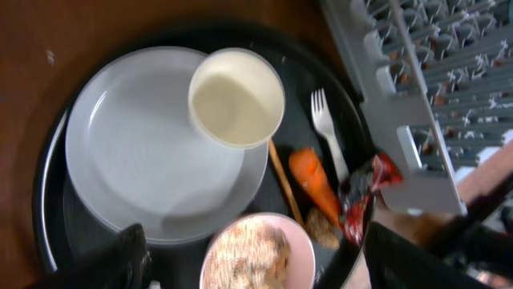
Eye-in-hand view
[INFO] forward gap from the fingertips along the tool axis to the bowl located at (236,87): 6.7 inches.
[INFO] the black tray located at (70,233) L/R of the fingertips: Left.
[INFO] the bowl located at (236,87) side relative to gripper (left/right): Left.
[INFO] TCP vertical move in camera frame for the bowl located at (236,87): Up.
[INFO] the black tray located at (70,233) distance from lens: 9.3 inches.
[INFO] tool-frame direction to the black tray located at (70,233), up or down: Down.
